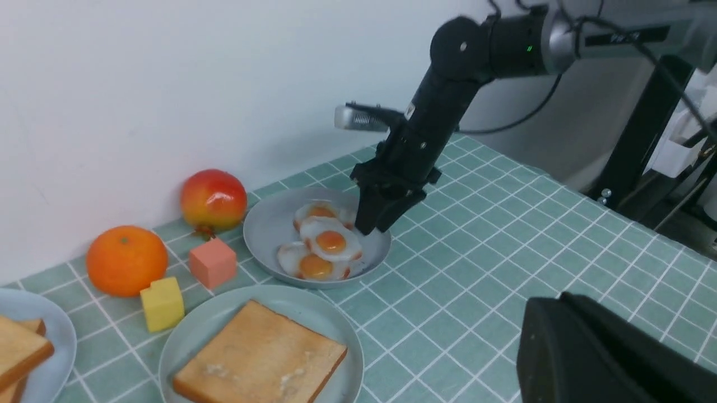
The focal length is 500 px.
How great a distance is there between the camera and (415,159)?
0.531m

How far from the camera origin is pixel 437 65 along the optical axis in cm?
49.2

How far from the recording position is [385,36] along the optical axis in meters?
0.777

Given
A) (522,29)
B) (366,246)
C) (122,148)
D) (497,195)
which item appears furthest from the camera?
(497,195)

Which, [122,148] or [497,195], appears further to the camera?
[497,195]

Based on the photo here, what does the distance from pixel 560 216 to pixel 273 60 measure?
1.707 feet

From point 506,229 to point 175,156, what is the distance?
1.597ft

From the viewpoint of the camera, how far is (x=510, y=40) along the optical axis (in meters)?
0.449

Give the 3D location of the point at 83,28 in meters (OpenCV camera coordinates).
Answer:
(-0.250, -0.161, 0.456)

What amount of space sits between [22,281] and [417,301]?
1.436 ft

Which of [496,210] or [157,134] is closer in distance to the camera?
[157,134]

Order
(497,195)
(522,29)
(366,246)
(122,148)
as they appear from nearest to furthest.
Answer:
(522,29)
(122,148)
(366,246)
(497,195)

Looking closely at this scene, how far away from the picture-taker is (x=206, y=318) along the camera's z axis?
531 millimetres

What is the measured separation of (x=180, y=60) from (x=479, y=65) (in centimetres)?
31.4

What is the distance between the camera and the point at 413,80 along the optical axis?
2.915 feet

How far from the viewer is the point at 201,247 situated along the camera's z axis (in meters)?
0.573

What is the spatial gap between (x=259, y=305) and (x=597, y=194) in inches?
26.19

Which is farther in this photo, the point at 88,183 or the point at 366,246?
the point at 366,246

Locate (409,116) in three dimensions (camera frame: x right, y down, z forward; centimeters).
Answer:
(4.9, -9.5, 52.3)

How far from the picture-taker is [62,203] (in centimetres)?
52.8

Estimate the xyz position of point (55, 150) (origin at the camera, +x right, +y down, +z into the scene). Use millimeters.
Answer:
(-297, -55, 493)

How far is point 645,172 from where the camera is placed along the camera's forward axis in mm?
934

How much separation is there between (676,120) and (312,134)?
617 mm
